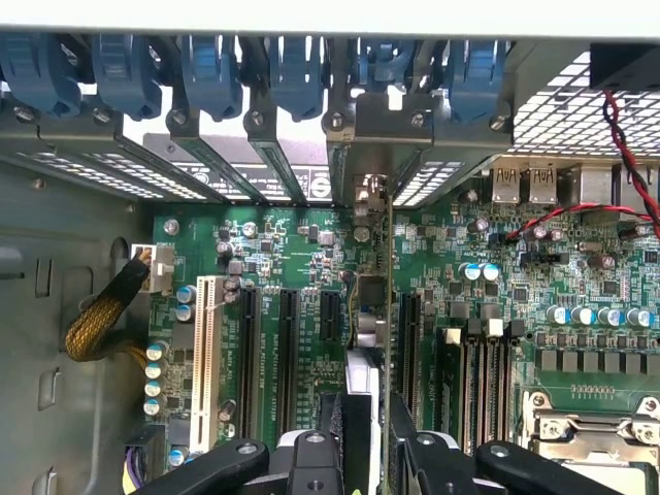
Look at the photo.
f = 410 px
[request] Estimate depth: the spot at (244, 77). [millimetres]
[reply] 99 mm
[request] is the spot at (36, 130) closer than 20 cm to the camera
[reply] yes
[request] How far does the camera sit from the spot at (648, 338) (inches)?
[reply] 8.1 in
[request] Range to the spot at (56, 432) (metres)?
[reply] 0.157 m
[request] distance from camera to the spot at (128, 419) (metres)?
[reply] 0.208 m
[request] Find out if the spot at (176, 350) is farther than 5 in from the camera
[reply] yes
